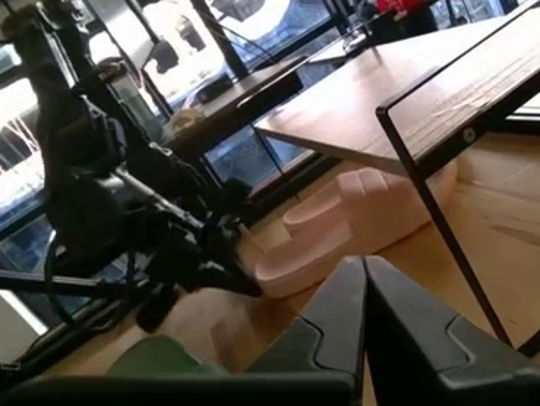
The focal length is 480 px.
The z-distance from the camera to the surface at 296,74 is 1.12 m.
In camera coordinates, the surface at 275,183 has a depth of 0.83 m.
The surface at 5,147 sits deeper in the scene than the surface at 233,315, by 2.97 m.
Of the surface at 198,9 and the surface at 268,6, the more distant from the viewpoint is the surface at 268,6.
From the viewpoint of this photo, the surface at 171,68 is 3.07 m away.
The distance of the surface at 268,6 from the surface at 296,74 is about 2.54 m.
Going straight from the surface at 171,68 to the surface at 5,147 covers 1.38 m.
